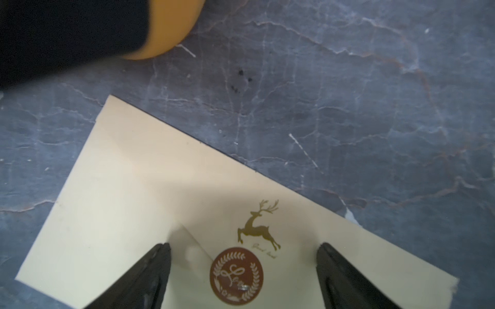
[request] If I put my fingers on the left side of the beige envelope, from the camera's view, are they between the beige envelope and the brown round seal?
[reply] no
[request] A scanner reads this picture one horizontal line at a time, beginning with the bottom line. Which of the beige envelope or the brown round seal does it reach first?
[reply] the brown round seal
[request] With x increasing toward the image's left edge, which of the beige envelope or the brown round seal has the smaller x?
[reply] the brown round seal
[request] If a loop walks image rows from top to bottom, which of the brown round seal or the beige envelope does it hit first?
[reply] the beige envelope
